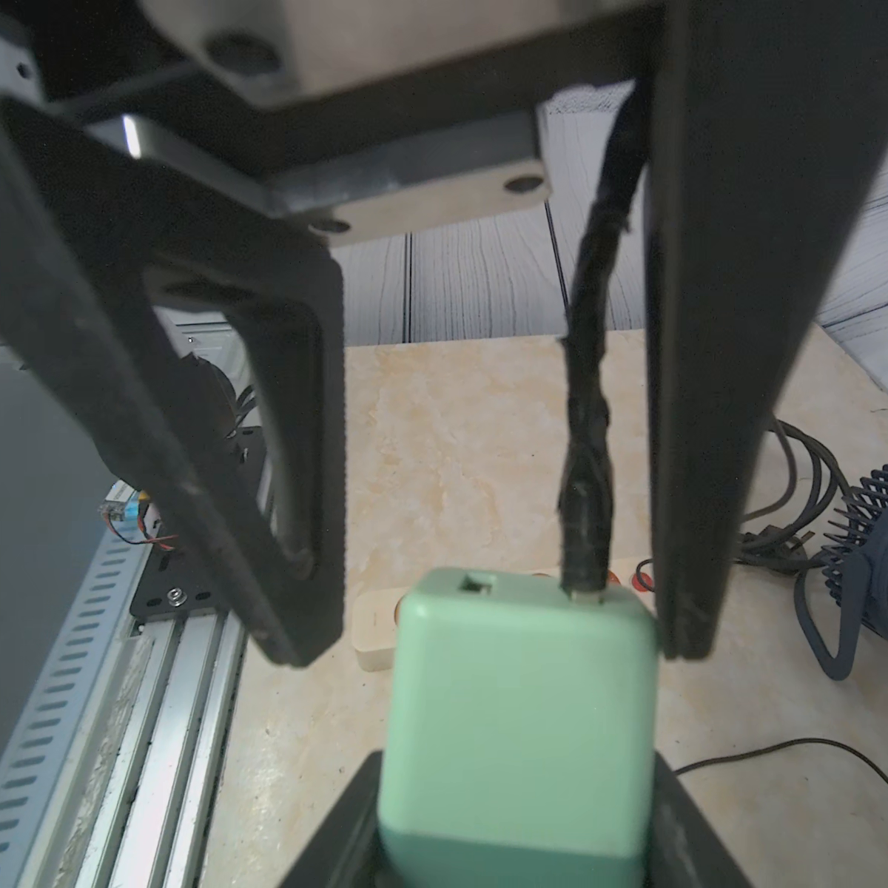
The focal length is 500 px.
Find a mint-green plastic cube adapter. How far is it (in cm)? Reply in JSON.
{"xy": [522, 693], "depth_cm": 7.3}
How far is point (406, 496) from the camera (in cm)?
46.7
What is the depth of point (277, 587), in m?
0.076
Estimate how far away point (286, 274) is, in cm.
8.2
